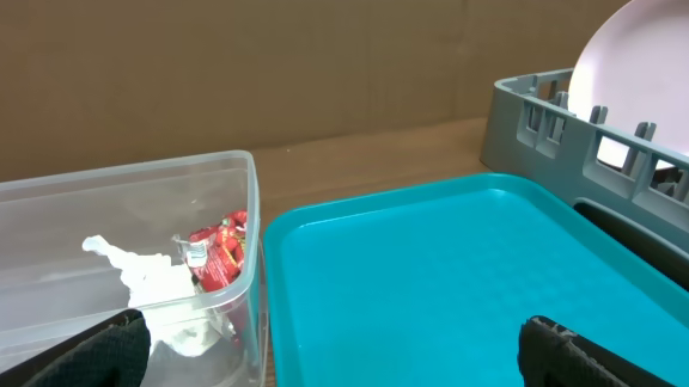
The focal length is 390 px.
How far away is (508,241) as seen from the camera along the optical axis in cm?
36.8

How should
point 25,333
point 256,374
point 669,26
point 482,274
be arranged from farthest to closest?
point 669,26 → point 482,274 → point 256,374 → point 25,333

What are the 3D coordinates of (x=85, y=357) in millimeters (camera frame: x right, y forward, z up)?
(-48, 71, -31)

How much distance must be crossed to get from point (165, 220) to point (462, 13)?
0.49m

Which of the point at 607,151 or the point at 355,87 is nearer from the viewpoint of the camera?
the point at 607,151

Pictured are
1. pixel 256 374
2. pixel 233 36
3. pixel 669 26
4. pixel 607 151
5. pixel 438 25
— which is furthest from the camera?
pixel 438 25

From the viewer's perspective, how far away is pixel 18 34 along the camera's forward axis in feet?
1.57

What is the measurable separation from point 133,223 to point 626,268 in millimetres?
426

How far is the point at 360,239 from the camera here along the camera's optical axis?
0.39m

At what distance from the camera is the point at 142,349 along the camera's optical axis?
0.09 metres

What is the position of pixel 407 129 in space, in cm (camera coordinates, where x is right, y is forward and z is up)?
(10.0, 62.8, 10.3)

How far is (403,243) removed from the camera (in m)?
0.38

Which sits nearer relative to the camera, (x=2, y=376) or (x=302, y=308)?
(x=2, y=376)

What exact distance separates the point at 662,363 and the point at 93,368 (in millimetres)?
321

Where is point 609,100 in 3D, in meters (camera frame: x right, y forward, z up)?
(0.298, 0.440, 0.104)

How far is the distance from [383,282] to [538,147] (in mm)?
234

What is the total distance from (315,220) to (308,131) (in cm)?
23.7

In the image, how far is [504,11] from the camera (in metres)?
0.58

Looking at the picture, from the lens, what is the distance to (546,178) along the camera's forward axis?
417mm

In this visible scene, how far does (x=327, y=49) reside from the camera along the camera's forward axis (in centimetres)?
55.7

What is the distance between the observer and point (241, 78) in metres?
0.55

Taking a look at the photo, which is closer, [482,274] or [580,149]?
[482,274]

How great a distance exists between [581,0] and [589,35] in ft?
0.20
